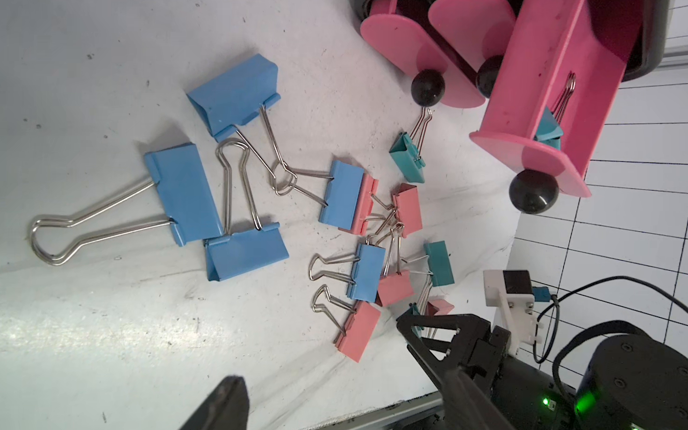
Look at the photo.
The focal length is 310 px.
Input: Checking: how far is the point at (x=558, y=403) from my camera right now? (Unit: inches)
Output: 10.1
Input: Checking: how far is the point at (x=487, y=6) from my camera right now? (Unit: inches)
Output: 7.5
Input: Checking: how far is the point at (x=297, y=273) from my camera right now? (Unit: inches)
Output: 10.1
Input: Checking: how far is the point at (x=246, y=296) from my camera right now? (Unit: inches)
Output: 8.8
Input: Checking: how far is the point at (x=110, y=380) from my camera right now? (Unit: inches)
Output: 6.7
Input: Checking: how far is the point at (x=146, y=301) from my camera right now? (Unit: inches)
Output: 6.9
